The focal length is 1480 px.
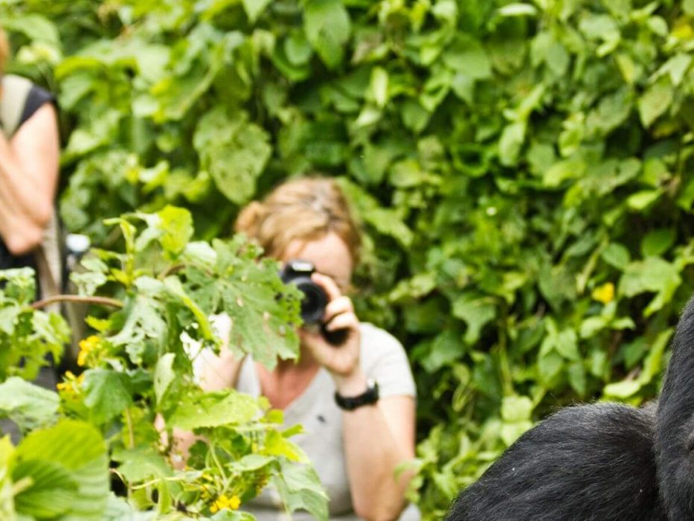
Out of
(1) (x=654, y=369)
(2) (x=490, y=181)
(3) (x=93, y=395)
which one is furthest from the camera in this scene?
(2) (x=490, y=181)

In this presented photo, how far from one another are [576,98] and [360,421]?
137cm

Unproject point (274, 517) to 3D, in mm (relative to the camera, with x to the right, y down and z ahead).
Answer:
(-178, 635, 3679)

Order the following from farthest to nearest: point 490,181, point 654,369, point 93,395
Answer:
point 490,181 → point 654,369 → point 93,395

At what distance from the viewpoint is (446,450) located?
4654 mm

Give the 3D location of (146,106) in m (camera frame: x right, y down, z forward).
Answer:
(-0.72, -0.55, 5.35)

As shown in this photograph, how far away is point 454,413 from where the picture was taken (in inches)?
188

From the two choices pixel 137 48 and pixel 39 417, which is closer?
pixel 39 417

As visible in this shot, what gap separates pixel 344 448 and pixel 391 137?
5.13 feet

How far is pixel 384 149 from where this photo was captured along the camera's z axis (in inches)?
198

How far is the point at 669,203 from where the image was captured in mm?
4327

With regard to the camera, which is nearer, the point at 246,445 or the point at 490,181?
the point at 246,445

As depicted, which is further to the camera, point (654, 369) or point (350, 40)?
point (350, 40)

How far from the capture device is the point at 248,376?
3756 millimetres

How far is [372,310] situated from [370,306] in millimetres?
16

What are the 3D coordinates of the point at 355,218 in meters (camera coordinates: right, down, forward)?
(0.02, -0.12, 4.09)

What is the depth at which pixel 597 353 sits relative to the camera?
4314mm

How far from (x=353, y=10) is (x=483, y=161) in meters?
0.76

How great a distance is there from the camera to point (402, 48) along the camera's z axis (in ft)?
16.3

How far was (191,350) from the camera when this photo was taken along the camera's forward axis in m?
3.63

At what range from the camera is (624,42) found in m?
4.28

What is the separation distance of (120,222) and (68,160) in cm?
317

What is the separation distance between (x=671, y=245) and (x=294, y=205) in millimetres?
1136
